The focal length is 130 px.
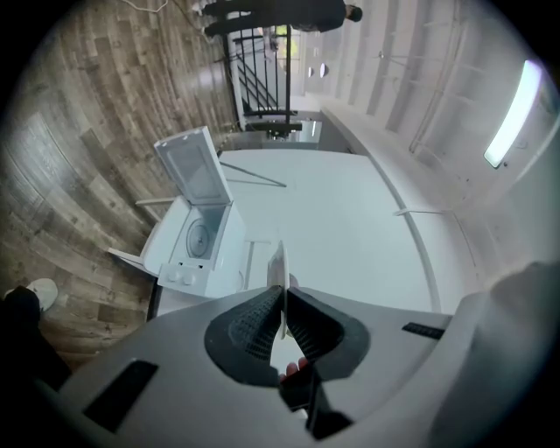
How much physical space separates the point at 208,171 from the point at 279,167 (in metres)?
0.97

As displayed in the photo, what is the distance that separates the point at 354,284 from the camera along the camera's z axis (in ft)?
2.33

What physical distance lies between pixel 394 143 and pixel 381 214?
6.804 feet

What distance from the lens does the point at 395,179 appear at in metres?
1.20

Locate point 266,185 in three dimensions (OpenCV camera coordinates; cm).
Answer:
(-13.3, -33.2, 115.9)

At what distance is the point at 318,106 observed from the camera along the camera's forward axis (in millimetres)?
3331

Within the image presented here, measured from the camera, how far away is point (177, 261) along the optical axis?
0.47 meters

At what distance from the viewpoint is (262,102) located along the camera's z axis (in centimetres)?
201.2

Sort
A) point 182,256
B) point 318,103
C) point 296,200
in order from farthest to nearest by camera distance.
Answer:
1. point 318,103
2. point 296,200
3. point 182,256

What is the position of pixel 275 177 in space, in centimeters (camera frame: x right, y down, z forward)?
(-5.8, -43.7, 122.5)

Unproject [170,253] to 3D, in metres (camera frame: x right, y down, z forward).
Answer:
(-0.484, 0.134, 0.470)

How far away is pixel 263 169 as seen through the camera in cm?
129.6

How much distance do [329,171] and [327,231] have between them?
0.74m

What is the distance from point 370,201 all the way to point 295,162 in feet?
2.85

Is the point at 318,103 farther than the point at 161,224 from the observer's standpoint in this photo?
Yes

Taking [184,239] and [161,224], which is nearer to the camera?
[161,224]

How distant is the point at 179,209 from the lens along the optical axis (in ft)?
1.77

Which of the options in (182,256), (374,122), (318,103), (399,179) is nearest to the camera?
(182,256)

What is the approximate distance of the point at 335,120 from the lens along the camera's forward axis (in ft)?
8.14

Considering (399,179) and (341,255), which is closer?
(341,255)

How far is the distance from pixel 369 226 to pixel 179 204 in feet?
4.13

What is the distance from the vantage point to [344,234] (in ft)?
2.96

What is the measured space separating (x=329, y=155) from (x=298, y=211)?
39.41 inches
